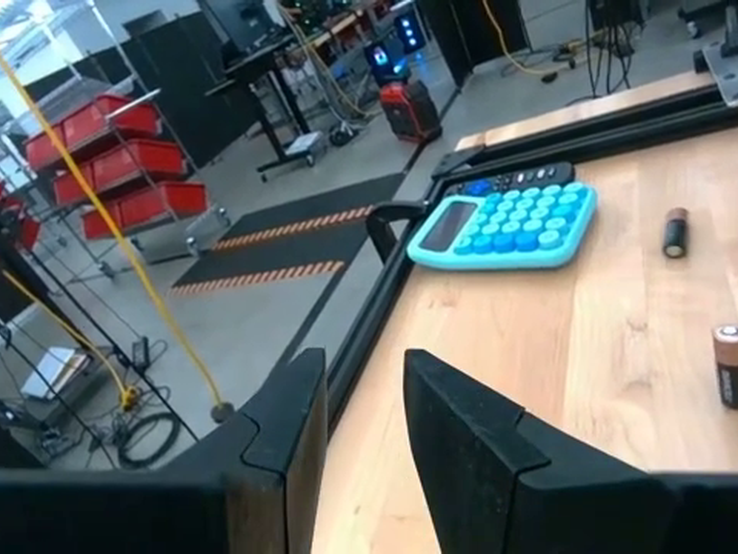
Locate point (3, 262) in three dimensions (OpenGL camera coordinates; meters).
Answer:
(-1.710, 0.069, -2.182)

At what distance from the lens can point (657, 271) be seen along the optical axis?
376mm

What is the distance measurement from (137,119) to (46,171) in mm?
906

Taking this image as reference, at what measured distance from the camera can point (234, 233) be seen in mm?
3673

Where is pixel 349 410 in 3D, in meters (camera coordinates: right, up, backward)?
(-0.016, -0.104, -0.387)

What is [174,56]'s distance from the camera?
437.4 centimetres

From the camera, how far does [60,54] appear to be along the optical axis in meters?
3.799

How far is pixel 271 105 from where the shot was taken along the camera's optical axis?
513.5 centimetres

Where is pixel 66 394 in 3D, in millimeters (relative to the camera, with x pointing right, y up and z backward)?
(-1536, -599, -2394)

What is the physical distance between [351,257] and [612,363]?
2.218 m

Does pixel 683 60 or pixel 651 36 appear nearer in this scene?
pixel 683 60

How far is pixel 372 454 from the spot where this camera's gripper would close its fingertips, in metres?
0.253

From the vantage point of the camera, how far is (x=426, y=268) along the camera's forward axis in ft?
1.668

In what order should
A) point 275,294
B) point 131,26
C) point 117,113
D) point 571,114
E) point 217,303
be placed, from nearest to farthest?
point 571,114 → point 275,294 → point 217,303 → point 117,113 → point 131,26

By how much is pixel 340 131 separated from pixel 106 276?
2351mm

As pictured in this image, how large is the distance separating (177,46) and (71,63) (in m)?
1.127

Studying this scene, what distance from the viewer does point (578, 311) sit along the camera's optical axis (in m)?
0.375

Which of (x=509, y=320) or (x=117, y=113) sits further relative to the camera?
(x=117, y=113)

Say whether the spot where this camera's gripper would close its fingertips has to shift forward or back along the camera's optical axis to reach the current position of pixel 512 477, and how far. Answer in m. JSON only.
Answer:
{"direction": "back", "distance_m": 0.050}

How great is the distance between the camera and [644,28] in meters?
3.501

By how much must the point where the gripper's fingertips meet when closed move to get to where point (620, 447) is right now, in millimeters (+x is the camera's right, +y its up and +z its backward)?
(135, -72, -169)

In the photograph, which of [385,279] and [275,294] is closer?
[385,279]

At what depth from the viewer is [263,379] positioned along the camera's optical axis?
196.6 centimetres

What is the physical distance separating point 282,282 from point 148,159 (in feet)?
5.323

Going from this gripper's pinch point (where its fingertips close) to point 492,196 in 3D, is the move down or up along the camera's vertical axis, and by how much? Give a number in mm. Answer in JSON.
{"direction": "up", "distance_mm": 102}

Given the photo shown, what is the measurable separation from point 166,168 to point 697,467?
3812mm

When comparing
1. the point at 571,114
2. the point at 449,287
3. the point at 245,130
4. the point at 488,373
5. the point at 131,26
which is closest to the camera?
the point at 488,373
